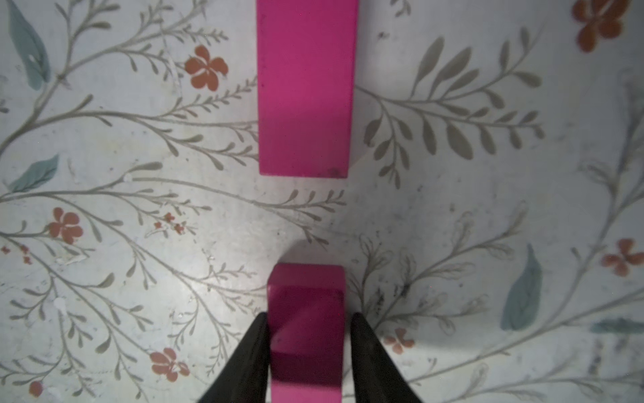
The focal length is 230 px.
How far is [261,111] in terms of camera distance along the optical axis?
0.230ft

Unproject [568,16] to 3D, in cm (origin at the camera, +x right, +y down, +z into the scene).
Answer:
(8.0, -5.2, 7.1)

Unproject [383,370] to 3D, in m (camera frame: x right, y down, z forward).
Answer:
(0.020, 0.046, 0.065)

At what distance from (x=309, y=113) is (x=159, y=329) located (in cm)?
11.6

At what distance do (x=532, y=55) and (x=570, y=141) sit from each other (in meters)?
0.031

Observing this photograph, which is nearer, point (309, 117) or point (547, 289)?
point (309, 117)

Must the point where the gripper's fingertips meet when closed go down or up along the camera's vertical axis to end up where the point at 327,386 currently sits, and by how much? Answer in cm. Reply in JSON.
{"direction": "down", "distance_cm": 1.9}

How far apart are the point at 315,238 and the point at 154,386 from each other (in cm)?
11.3

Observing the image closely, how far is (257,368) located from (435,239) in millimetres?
77

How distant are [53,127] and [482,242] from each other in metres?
0.175

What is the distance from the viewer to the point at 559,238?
8.4 cm

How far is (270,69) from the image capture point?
6.7 cm

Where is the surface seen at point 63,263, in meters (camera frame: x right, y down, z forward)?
(-0.114, 0.028, 0.104)

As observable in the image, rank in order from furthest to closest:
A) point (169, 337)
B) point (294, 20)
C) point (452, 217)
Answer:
point (169, 337) → point (452, 217) → point (294, 20)

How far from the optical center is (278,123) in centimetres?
7.0

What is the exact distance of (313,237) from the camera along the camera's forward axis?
92 mm

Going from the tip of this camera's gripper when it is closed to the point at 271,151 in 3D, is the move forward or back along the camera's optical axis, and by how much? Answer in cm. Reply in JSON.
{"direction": "back", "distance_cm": 2.3}

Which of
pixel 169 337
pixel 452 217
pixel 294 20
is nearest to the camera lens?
pixel 294 20

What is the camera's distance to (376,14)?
0.244 feet

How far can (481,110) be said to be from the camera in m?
0.078

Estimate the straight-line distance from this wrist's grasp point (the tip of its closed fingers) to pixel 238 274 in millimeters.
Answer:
38

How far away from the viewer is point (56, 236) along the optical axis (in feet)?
0.332

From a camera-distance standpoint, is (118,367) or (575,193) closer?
(575,193)

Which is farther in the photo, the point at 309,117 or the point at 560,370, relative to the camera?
the point at 560,370

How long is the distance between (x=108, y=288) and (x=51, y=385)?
7.2 centimetres

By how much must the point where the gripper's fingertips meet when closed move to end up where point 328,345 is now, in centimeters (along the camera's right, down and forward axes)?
(0.6, 0.2, -0.9)

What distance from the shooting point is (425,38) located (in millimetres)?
75
